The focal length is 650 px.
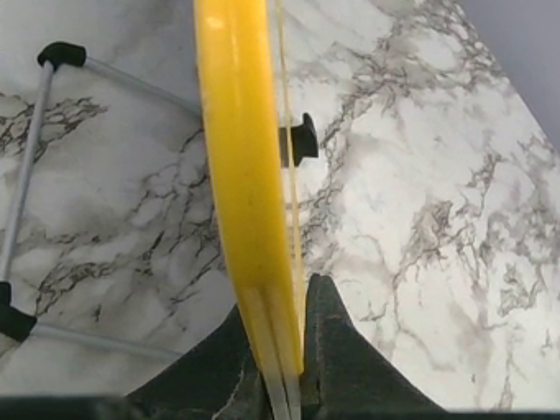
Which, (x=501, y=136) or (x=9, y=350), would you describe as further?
(x=501, y=136)

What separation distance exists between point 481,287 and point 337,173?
0.527 feet

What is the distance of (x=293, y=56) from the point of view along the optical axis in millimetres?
479

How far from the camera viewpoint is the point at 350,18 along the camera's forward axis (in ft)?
1.854

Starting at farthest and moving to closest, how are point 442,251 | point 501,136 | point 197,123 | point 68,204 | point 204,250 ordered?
point 501,136 → point 442,251 → point 197,123 → point 204,250 → point 68,204

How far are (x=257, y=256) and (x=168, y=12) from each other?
368mm

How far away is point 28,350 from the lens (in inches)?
10.33

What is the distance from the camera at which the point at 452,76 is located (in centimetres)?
65.3

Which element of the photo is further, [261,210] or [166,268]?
[166,268]

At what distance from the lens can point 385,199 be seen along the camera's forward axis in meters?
0.473

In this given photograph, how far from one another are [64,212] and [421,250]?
0.269 meters

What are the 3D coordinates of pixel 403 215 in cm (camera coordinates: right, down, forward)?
(9.3, 0.4, 47.8)

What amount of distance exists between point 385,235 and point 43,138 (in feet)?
0.786

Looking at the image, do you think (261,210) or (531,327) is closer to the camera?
(261,210)

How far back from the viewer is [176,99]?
14.81 inches

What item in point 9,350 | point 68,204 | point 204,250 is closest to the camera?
point 9,350

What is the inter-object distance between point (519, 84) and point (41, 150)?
64.2 centimetres

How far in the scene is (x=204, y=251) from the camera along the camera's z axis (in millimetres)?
343

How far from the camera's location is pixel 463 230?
1.733 feet

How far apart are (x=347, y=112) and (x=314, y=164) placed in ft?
0.251

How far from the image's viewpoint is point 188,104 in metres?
0.380

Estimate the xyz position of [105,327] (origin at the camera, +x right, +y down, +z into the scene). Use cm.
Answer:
(-7.6, 5.2, 28.8)

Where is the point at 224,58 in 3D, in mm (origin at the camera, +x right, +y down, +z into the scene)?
(-5, -15, 64)
